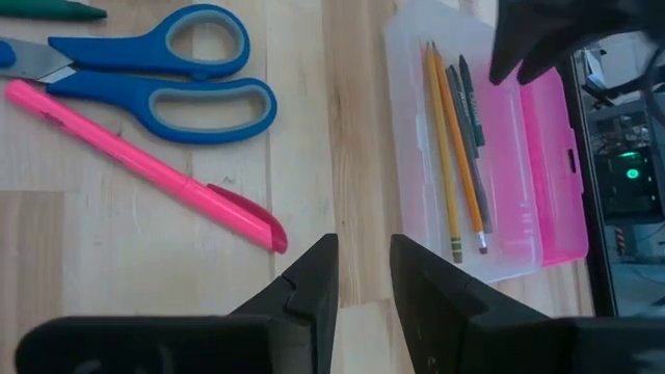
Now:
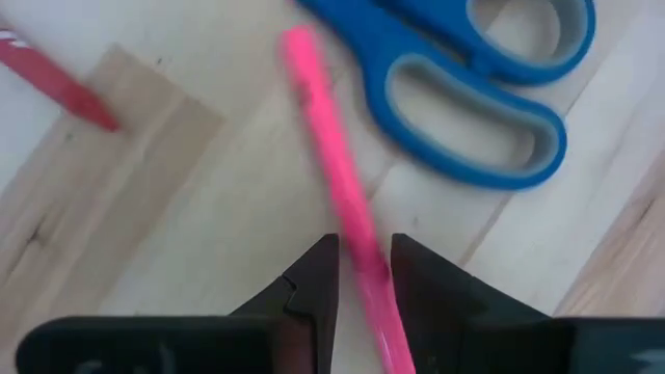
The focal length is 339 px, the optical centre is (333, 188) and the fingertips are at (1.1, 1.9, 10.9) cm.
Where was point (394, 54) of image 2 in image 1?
[146, 95]
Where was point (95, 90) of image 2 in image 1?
out of view
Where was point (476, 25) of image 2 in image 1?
[182, 57]
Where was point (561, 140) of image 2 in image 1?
[267, 90]
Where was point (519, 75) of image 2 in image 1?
[224, 70]
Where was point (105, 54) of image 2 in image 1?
out of view
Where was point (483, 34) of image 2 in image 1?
[190, 60]
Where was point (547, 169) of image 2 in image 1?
[272, 108]
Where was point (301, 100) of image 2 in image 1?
[94, 146]
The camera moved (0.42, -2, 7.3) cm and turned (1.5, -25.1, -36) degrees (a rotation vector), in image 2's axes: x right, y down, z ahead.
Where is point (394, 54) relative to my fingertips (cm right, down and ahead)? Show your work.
Match in image 1: (146, 95)
Lens distortion: small
Without the rotation = (146, 95) rotated by (-1.5, 25.1, 36) degrees = (379, 72)
Parallax in y = 72 − 54 = 18 px
Pixels from centre = 72 − 188 = -116 px
Depth = (focal length × move down − pixels from centre × move ahead) ÷ parallax = (339 × (-2) − (-116) × 7.3) ÷ 18 = (-678 − (-846.8)) ÷ 18 = 168.8 ÷ 18 = 9.4 cm
Right of the camera = (x − centre x) × depth ÷ focal length = (394 − 333) × 9.4 ÷ 339 = 1.7 cm
Down from the camera = (y − centre y) × depth ÷ focal length = (54 − 188) × 9.4 ÷ 339 = -3.7 cm
From the fingertips = (right, down, depth) − fingertips = (1.7, -3.7, 9.4) − (1.1, 1.9, 10.9) = (0.6, -5.6, -1.5) cm
Between the fingers? no
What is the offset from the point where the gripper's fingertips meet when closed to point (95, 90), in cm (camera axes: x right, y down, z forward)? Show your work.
Match in image 1: out of view, so can't triangulate
Depth by eye ≈ 9.6 cm
Right of the camera = (x − centre x) × depth ÷ focal length = (95 − 333) × 9.6 ÷ 339 = -6.7 cm
Down from the camera = (y − centre y) × depth ÷ focal length = (90 − 188) × 9.6 ÷ 339 = -2.8 cm
From the fingertips = (right, down, depth) − fingertips = (-6.7, -2.8, 9.6) − (1.1, 1.9, 10.9) = (-7.8, -4.7, -1.3) cm
Between the fingers? no
